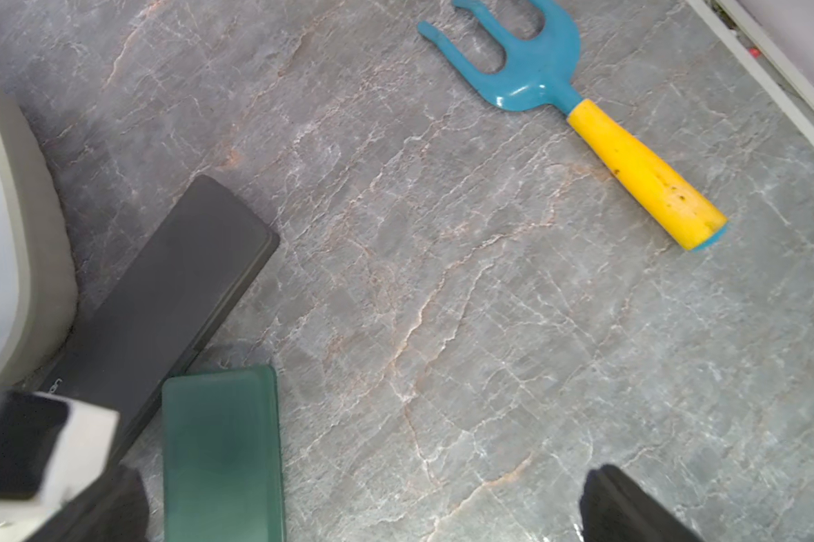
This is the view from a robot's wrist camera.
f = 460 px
Query: Work out how far the gripper fingertips are from the storage box located at <30, 173>. Report lengths in cm.
Result: 34 centimetres
